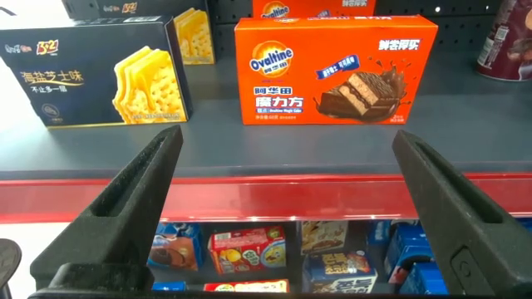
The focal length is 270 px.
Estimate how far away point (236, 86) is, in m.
0.372
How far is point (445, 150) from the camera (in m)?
0.251
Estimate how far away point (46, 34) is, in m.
0.240
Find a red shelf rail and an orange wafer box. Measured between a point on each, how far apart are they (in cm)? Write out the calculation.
Red shelf rail: at (274, 198), depth ≈ 23.7 cm
Orange wafer box: at (333, 71), depth ≈ 25.5 cm
Offset across the image ≈ 12.9 cm
Depth offset = 25.5 - 23.7 = 1.8 cm
Total distance = sqrt(offset across the image^2 + depth offset^2) = sqrt(12.9^2 + 1.8^2) = 13.0 cm
